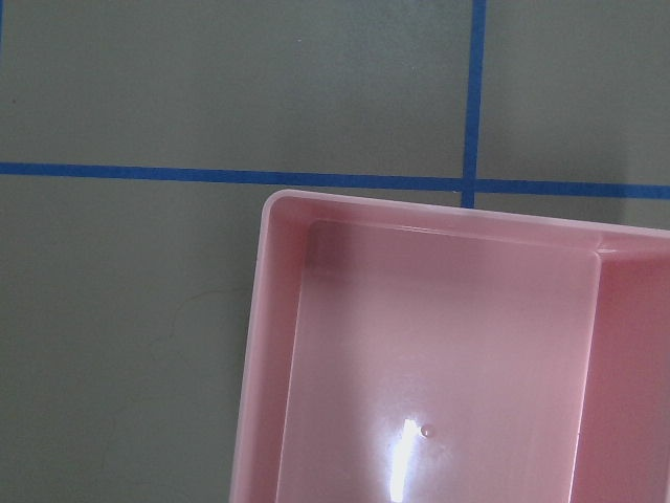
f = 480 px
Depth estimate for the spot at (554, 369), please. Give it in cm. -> 36.5 centimeters.
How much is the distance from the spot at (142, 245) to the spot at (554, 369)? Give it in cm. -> 34.0 centimeters.
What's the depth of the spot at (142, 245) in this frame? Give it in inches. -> 15.8 inches.
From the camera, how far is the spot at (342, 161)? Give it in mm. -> 383 millimeters.
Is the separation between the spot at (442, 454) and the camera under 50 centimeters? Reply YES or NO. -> YES.
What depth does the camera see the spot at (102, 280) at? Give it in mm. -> 406 millimeters.
